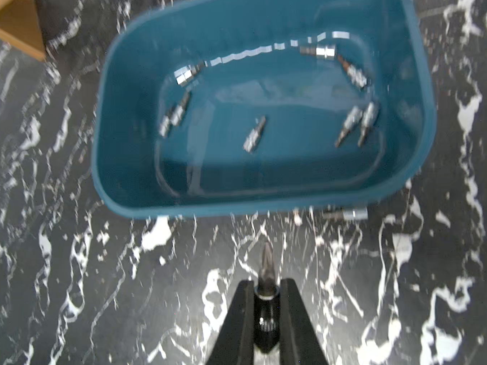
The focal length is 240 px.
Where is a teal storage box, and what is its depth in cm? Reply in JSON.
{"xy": [340, 2], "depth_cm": 19.9}
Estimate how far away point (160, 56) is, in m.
0.243
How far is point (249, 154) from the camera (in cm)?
22.9
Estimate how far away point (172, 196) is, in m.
0.236
